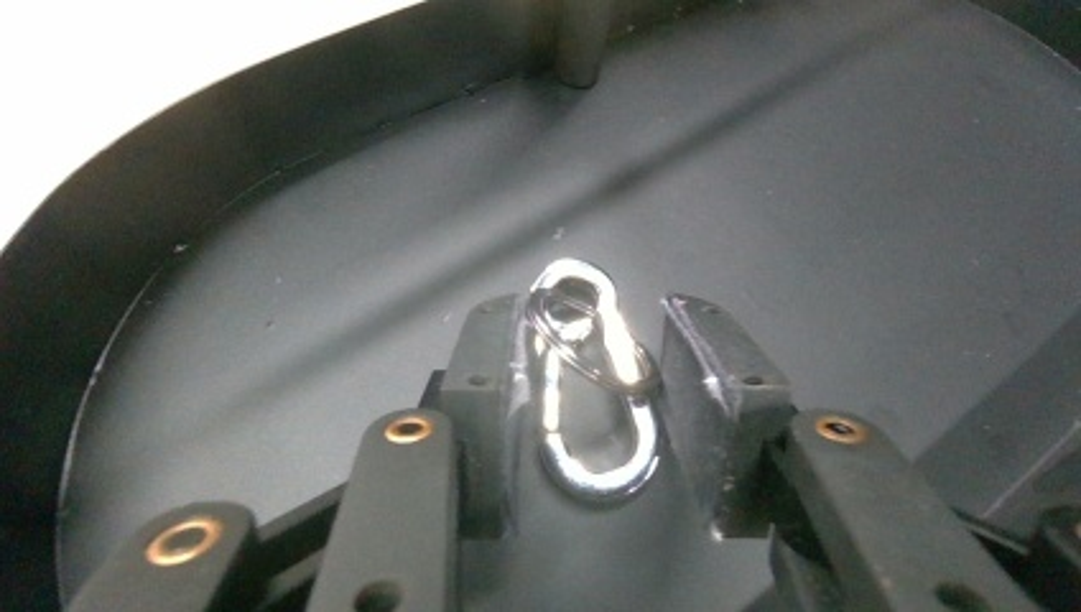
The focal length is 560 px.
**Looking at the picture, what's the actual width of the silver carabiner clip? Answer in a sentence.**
The real width of the silver carabiner clip is roughly 0.020 metres.

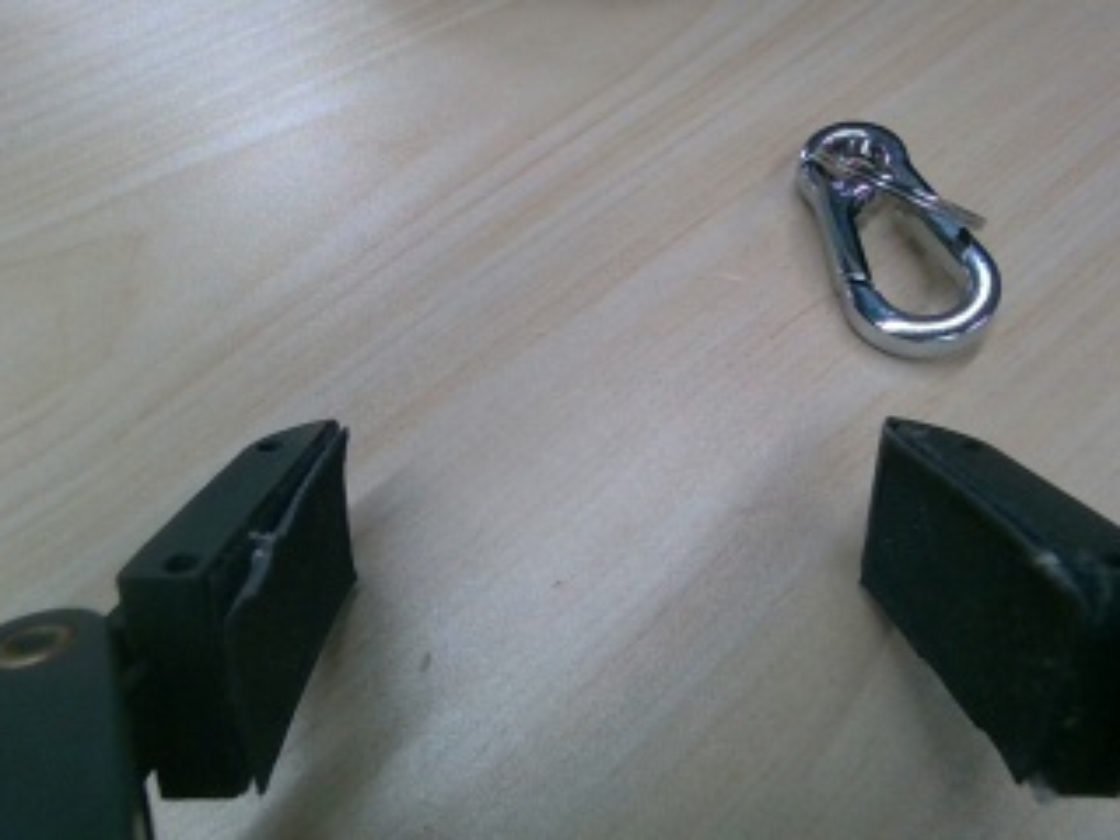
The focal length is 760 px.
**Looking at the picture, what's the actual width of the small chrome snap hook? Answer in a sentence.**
The real width of the small chrome snap hook is roughly 0.025 metres.

